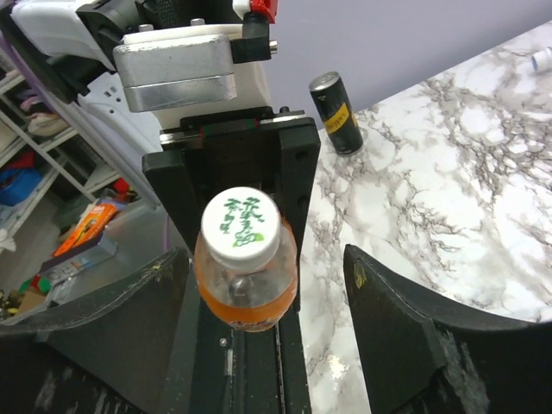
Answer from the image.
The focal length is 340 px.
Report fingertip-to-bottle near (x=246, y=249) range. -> approximately 27mm
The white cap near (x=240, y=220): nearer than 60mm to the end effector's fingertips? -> yes
